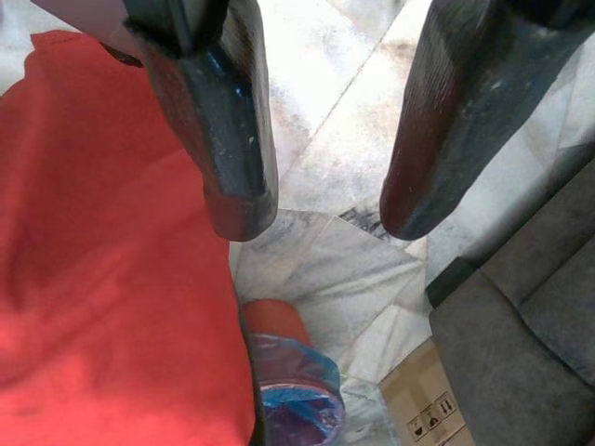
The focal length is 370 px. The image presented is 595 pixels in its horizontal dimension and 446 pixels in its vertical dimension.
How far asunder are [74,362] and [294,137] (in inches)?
20.80

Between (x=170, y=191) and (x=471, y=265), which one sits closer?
(x=170, y=191)

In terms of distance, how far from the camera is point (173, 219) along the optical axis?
0.364 meters

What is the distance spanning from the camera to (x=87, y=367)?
243 mm

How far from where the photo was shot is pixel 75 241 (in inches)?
11.07

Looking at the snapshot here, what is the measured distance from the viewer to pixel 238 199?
7.6 centimetres

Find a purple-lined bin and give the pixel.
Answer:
(297,400)

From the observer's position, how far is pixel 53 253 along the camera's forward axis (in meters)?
0.265

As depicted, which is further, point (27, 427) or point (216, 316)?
point (216, 316)

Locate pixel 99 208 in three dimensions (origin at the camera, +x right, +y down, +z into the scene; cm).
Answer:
(-17.4, -1.6, 32.0)

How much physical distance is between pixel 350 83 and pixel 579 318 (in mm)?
542

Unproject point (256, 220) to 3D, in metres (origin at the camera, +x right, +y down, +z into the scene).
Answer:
(-0.010, -0.001, 0.091)

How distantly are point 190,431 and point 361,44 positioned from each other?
23.76 inches

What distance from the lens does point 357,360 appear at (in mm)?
1045

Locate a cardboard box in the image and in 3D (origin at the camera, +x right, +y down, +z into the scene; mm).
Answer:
(418, 409), at (322, 487, 971)

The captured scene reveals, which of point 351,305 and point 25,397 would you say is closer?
point 25,397

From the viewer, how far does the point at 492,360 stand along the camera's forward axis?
699 mm

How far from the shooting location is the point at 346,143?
2.301ft

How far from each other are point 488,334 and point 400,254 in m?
0.249
